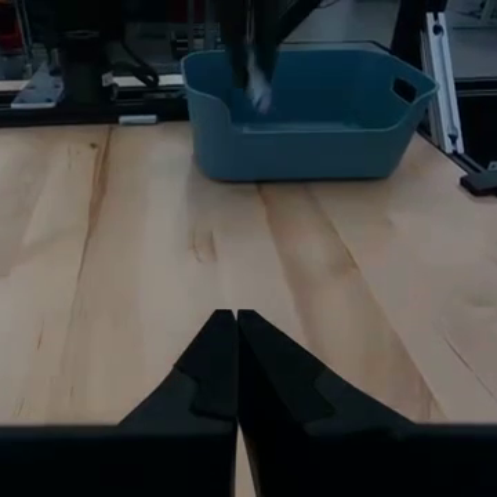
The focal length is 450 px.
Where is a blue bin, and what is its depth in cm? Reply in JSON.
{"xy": [305, 116], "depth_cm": 46.9}
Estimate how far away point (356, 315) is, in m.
0.260
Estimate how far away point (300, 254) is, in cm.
30.8
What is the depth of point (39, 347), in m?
0.243
